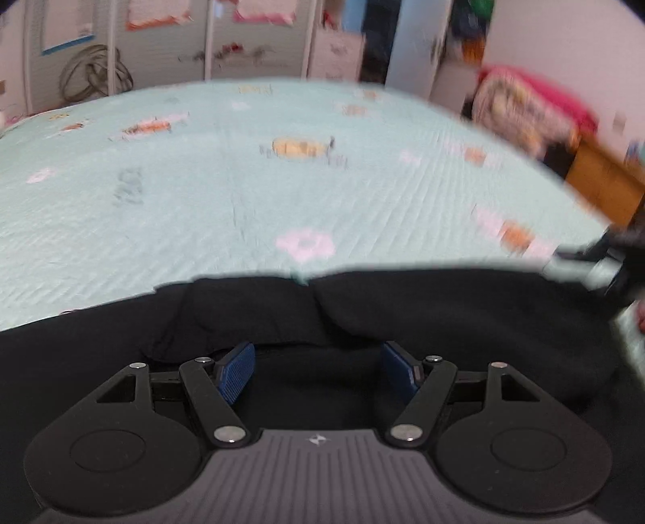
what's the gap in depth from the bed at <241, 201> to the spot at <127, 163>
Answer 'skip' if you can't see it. Roughly 47 millimeters
